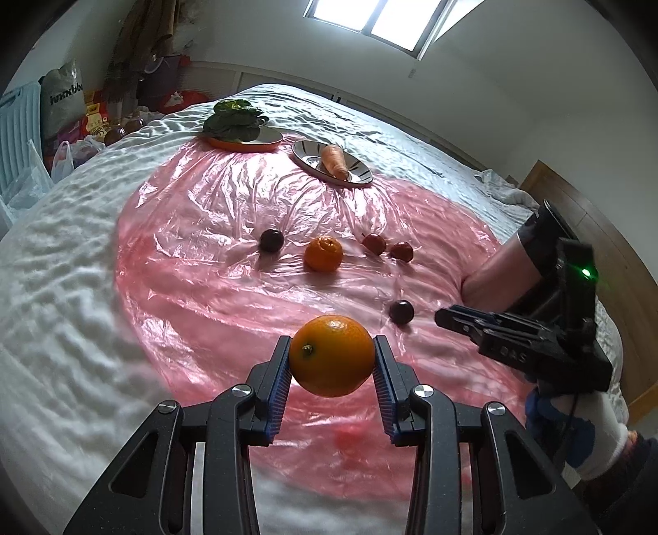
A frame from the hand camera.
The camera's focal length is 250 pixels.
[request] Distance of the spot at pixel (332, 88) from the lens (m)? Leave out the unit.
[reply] 1.558
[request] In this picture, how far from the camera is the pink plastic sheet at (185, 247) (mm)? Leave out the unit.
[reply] 230
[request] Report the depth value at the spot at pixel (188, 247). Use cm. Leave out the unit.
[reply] 23.2
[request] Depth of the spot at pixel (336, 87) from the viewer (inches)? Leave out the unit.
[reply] 60.9
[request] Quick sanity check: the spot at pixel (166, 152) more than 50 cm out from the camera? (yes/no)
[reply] no
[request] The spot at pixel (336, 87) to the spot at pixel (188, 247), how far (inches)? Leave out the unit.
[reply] 77.2
